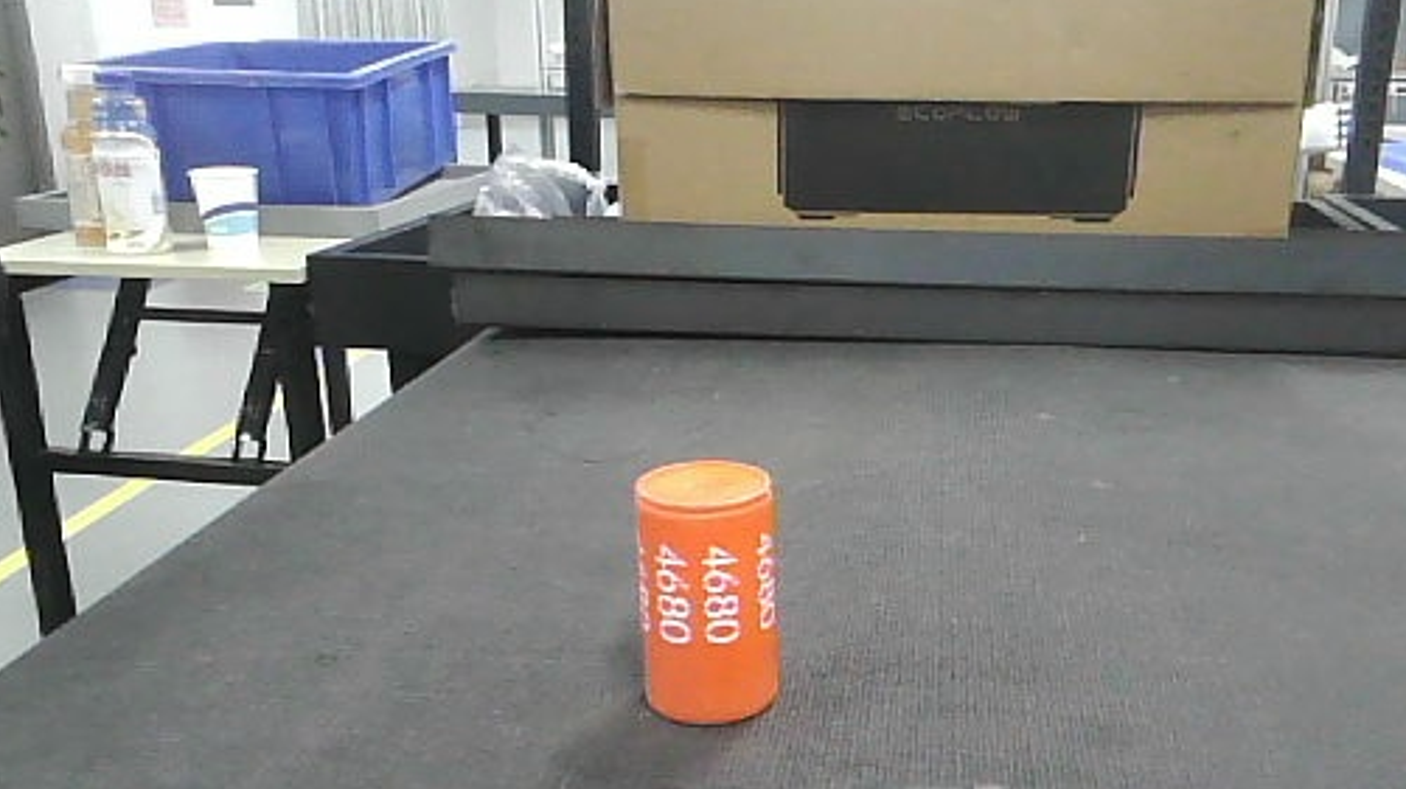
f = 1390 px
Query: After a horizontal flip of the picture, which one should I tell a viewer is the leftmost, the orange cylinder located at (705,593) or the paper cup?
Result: the orange cylinder
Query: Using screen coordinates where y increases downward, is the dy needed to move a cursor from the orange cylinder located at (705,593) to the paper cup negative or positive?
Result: negative
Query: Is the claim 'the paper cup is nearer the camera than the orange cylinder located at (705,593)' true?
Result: no
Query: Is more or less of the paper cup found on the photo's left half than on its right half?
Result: more
